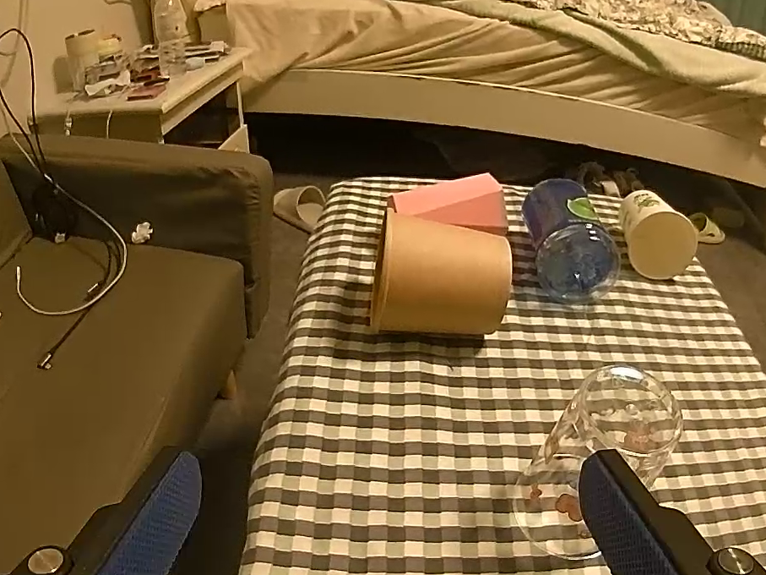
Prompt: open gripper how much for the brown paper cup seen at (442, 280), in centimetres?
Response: 9.1 centimetres

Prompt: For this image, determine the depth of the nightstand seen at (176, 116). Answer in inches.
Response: 38.9 inches

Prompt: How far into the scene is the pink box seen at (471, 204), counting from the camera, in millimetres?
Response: 434 millimetres

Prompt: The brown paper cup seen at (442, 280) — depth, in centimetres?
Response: 33.6 centimetres

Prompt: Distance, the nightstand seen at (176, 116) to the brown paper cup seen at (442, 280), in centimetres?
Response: 90.5 centimetres

